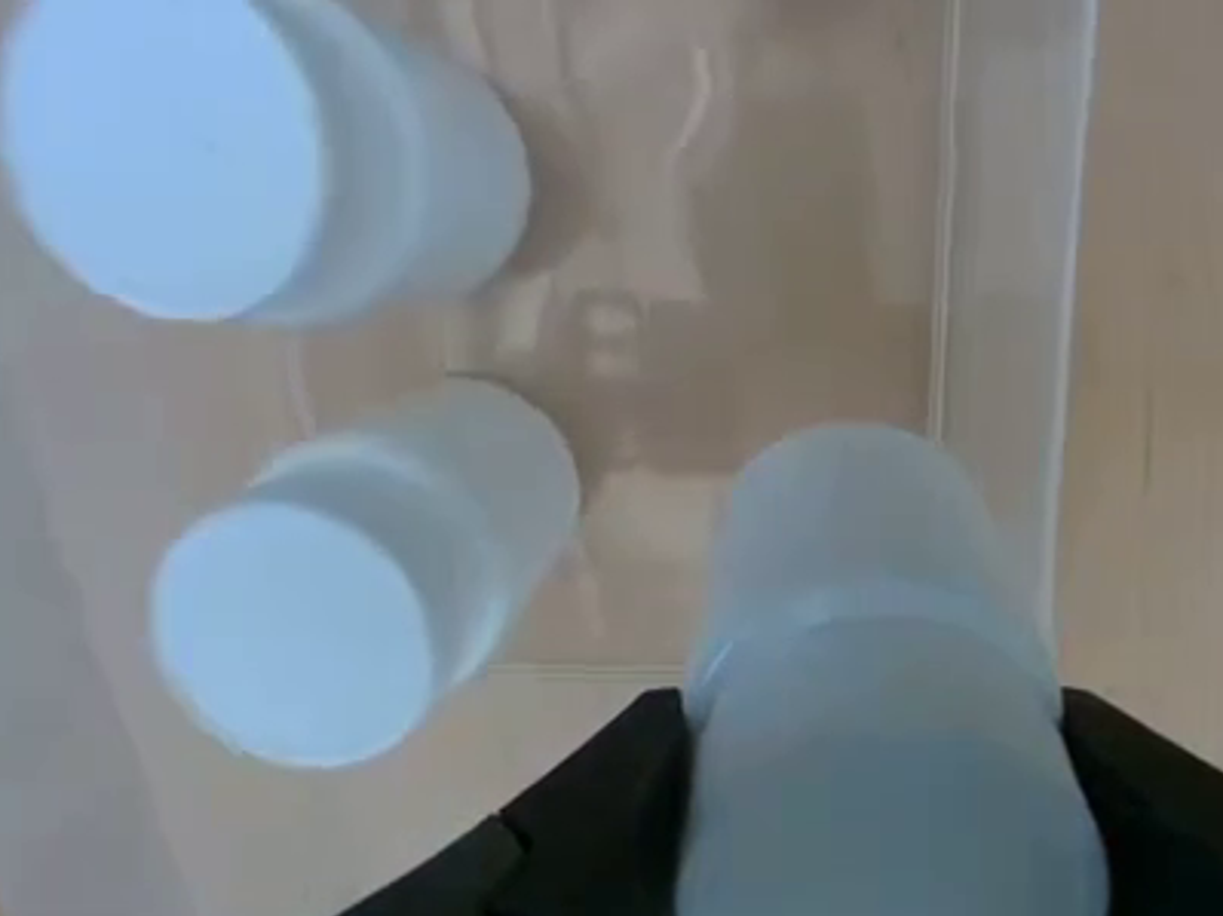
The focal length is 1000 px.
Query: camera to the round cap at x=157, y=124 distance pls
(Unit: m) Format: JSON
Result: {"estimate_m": 0.094}
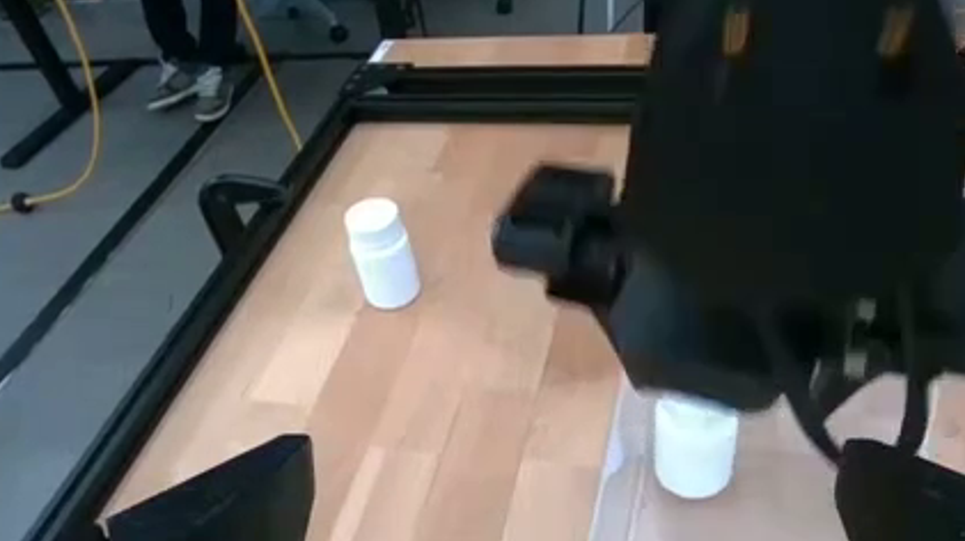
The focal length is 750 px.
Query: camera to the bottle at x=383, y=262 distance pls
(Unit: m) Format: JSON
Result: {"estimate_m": 0.508}
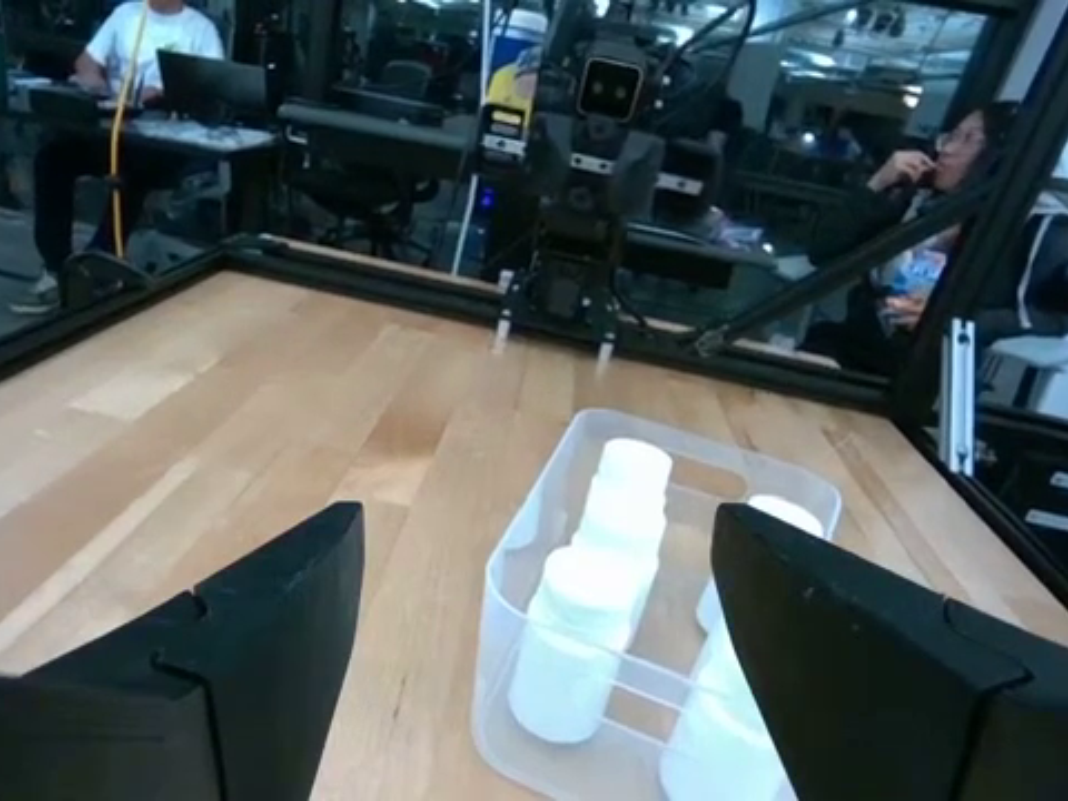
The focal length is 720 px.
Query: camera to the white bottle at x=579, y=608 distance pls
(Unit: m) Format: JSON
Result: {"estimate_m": 0.269}
